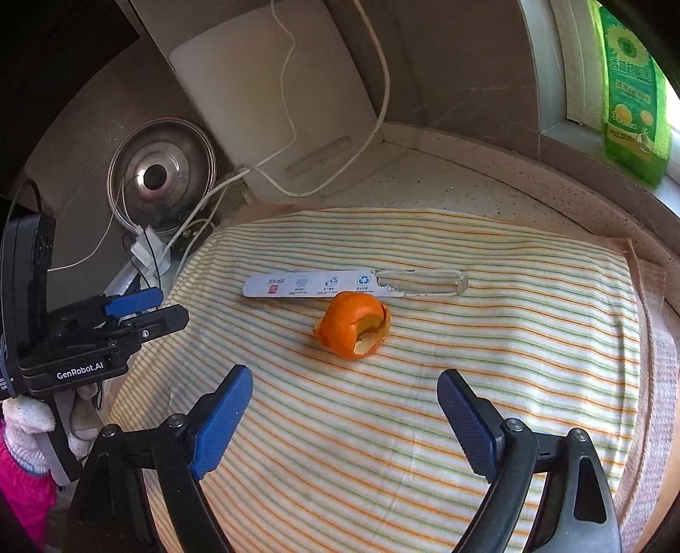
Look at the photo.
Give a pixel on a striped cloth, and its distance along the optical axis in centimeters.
(x=468, y=340), 17cm
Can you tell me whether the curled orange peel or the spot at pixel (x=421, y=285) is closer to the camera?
curled orange peel
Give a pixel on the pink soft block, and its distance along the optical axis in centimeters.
not in this picture
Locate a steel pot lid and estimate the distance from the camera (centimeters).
(x=162, y=179), 46cm
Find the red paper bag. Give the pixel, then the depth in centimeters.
not in frame
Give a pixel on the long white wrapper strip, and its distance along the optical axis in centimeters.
(x=315, y=285), 24cm
